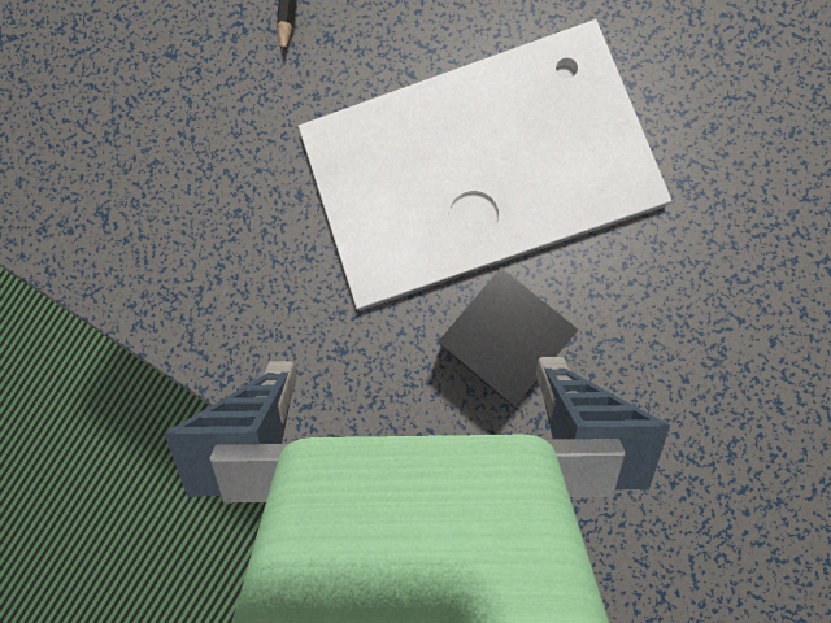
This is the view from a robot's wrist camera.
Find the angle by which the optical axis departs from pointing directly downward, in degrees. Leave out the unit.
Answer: 8
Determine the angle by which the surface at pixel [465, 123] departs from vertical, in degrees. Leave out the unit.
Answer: 90
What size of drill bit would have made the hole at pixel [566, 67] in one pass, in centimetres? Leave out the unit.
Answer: 1
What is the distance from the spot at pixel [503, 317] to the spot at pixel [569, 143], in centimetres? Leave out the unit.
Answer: 11
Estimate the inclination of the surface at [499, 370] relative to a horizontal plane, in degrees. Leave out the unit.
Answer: 0
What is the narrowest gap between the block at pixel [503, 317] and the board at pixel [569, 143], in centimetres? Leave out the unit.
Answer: 1
